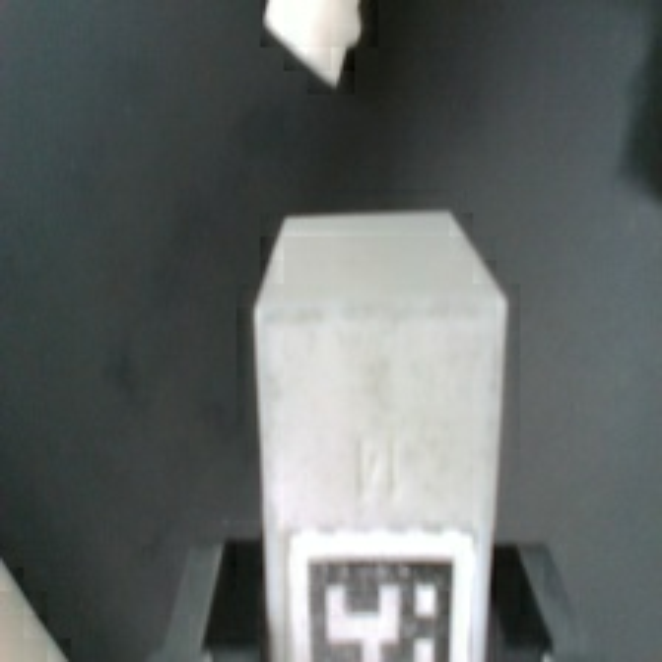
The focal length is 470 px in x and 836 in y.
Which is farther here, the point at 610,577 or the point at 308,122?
the point at 610,577

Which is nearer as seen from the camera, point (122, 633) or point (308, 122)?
point (308, 122)

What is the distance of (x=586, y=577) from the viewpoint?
0.523 feet

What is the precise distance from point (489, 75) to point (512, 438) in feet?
0.213

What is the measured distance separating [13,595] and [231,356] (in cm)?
9.3

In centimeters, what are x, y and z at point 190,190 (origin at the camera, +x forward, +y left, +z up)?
(13.9, 4.3, 2.3)

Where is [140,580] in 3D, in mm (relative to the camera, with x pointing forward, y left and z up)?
(162, 68, -50)

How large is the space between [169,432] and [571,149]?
0.436 feet

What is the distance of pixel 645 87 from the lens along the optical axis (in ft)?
0.435

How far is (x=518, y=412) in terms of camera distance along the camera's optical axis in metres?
0.150

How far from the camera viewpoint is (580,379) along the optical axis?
5.81 inches

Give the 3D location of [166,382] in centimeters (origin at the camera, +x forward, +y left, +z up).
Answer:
(15.0, 5.4, -1.0)

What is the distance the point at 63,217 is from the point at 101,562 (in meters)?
0.067

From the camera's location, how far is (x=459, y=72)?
0.133m

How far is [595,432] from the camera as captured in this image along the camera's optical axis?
151mm

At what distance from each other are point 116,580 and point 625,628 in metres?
0.177

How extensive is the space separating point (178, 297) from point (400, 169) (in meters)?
0.071

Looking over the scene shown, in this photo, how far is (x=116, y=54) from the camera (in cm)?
13.3

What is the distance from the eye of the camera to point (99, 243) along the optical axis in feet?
0.467

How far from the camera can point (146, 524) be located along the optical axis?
6.24 inches

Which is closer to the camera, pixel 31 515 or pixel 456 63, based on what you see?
pixel 456 63
